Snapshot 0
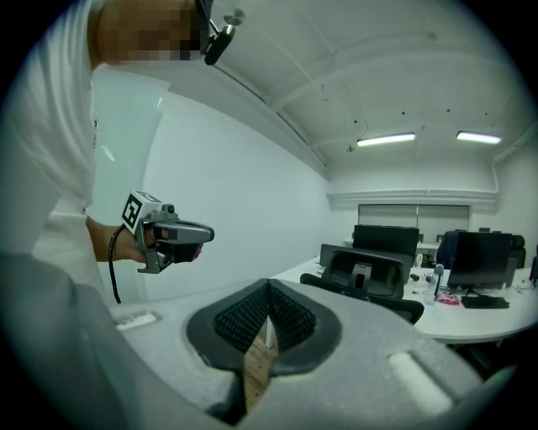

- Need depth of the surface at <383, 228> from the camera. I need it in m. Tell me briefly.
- Maybe 1.00 metres.
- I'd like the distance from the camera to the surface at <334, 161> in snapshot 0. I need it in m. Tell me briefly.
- I'd estimate 4.08 metres.
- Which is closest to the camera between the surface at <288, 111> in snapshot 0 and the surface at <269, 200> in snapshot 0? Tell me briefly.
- The surface at <269, 200> in snapshot 0 is closer.
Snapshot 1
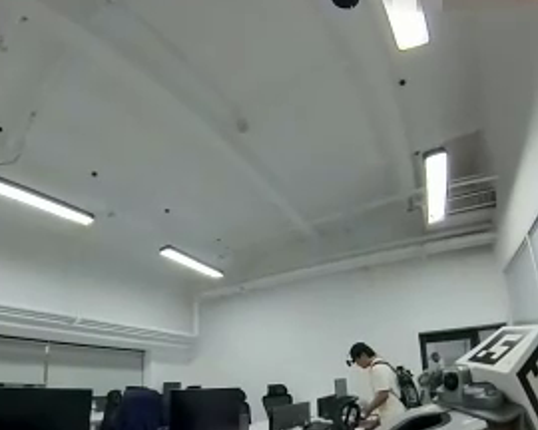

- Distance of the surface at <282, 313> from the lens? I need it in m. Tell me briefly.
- Maybe 5.01 metres.
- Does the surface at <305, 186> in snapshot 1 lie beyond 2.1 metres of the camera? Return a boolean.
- True
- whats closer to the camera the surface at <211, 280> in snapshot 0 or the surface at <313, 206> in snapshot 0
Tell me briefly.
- Pretty sure it's the surface at <211, 280> in snapshot 0.
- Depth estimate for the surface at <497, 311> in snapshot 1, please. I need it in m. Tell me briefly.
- 3.65 metres, roughly.
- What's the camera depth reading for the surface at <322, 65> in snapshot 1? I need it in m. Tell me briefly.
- Its depth is about 2.83 metres.
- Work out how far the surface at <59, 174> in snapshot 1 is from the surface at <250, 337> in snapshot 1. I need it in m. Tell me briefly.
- 3.95 metres
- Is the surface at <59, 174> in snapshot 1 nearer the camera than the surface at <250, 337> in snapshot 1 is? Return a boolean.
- True
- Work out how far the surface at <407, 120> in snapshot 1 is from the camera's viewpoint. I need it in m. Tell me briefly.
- About 3.46 metres from the camera.
